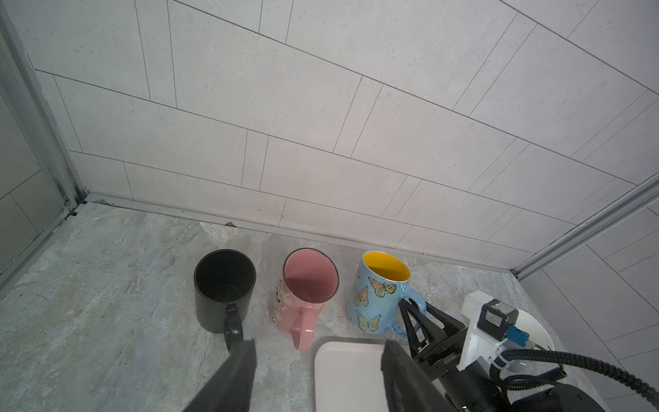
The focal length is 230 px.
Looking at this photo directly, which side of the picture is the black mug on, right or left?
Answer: Left
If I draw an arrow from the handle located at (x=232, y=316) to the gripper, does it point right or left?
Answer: Right
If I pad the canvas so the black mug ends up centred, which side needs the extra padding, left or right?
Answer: Left
